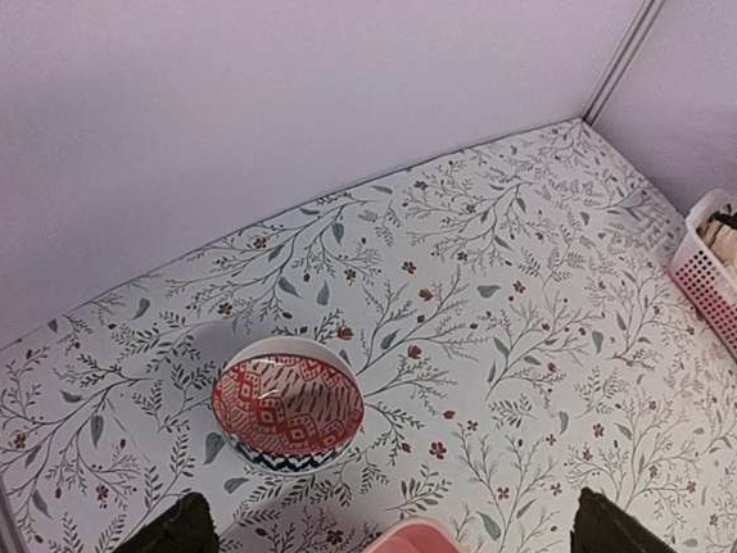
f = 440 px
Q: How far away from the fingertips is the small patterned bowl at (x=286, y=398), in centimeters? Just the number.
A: 29.6
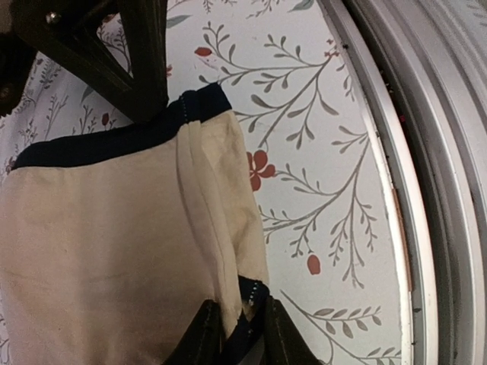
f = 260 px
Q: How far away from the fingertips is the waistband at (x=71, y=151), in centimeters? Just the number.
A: 11.1
